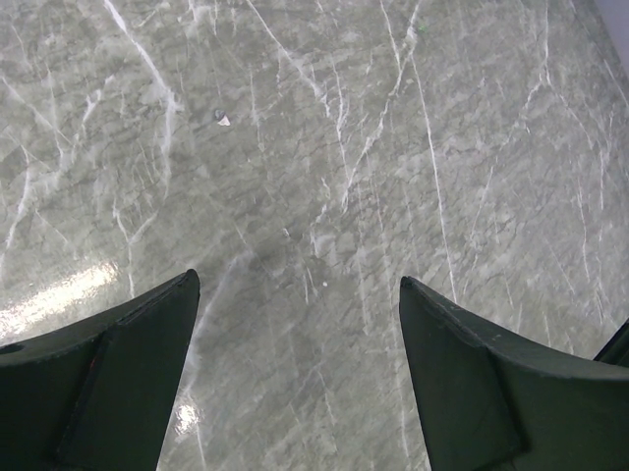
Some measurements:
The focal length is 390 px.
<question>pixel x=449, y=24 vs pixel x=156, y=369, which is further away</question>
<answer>Pixel x=449, y=24</answer>
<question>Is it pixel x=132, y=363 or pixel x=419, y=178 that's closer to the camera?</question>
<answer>Pixel x=132, y=363</answer>
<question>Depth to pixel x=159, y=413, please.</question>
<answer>115 millimetres</answer>
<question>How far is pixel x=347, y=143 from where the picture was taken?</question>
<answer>357 millimetres</answer>
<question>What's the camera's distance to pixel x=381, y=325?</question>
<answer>347 millimetres</answer>
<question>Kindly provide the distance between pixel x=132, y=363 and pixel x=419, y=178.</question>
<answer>339 millimetres</answer>
